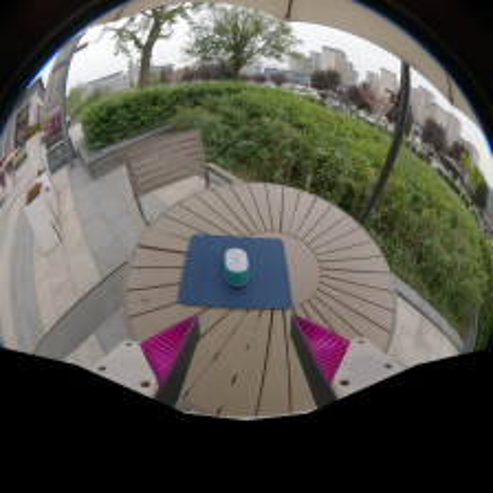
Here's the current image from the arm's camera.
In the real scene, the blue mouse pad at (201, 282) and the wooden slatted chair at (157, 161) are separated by 0.793 m, point to point.
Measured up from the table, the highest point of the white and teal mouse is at 0.047 m.
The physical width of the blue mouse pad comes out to 0.253 m.
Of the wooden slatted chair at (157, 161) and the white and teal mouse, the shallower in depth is the white and teal mouse.
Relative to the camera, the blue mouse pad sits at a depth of 0.427 m.
